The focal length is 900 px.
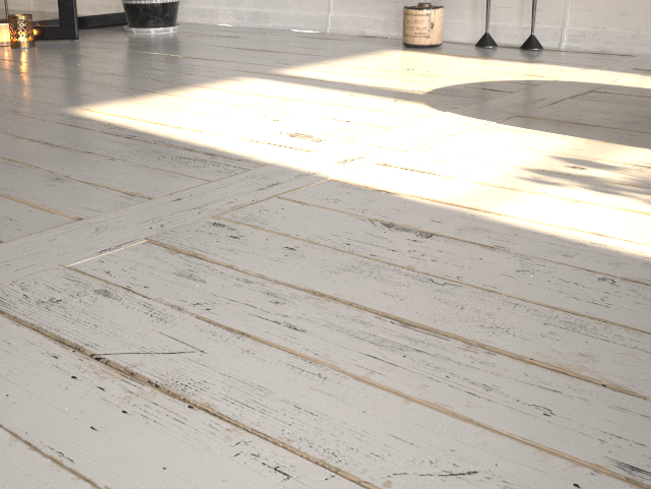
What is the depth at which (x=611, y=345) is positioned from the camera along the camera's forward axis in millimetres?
1087

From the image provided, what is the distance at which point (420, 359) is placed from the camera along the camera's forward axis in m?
1.05

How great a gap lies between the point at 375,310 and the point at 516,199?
0.57 meters

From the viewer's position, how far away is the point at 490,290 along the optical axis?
1.25 m

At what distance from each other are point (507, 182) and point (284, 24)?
2.95 m

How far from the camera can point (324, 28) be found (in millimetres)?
4325

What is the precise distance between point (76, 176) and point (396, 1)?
2591 millimetres

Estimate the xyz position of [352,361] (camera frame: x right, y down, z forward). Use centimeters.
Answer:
(3, 13, 104)

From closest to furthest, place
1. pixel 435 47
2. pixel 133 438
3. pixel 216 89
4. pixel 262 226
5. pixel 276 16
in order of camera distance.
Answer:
pixel 133 438, pixel 262 226, pixel 216 89, pixel 435 47, pixel 276 16

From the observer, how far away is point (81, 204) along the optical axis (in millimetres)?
1618

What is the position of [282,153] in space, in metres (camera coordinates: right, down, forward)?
(-0.10, -0.20, 1.99)

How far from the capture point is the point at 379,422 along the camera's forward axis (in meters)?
0.91

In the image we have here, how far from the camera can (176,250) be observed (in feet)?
4.57

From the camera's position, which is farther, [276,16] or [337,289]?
[276,16]

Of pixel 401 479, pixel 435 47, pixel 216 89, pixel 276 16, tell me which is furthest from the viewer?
pixel 276 16

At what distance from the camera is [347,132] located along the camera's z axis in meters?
2.19

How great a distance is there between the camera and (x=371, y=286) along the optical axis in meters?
1.25

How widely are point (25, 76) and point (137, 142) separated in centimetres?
121

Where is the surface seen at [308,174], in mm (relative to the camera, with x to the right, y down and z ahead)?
(-35, -142, 1811)

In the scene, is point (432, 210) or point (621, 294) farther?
point (432, 210)

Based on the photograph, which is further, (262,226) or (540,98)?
(540,98)

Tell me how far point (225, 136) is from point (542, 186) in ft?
2.59

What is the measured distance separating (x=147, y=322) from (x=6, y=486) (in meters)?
0.36
